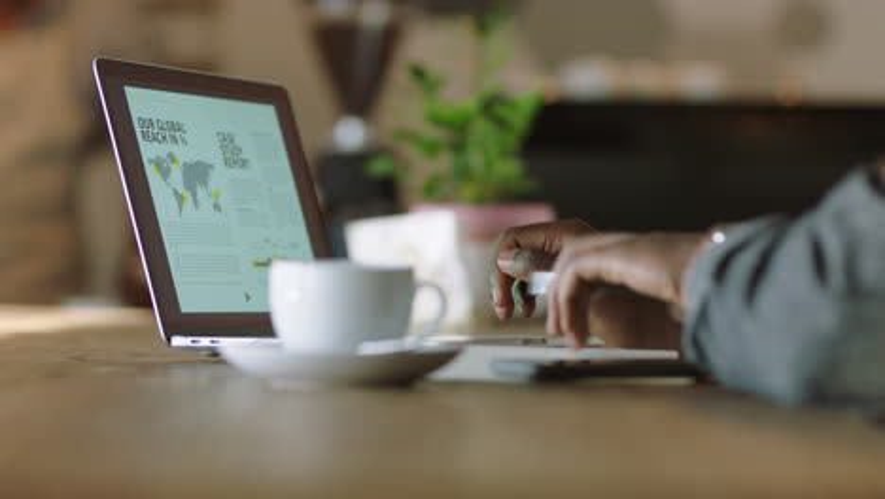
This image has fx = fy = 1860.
Q1. Does the green potted plant at 471,140 measure less than 8.7 cm from side to side?
A. No B. Yes
A1. A

Q2. How long would the white saucer at 339,363 be if I held it up to a ruler?
A. 2 cm B. 3 cm C. 7 cm D. 14 cm
A2. D

Q3. Could you tell me how far apart the green potted plant at 471,140 and the white coffee cup at 345,305 really are?
A. 48 cm B. 96 cm
A3. B

Q4. What's your best estimate of how long the white coffee cup at 345,305 is?
A. 18 cm B. 7 cm C. 11 cm D. 4 cm
A4. C

Q5. which is deeper the white saucer at 339,363 or the green potted plant at 471,140
A. the white saucer B. the green potted plant
A5. B

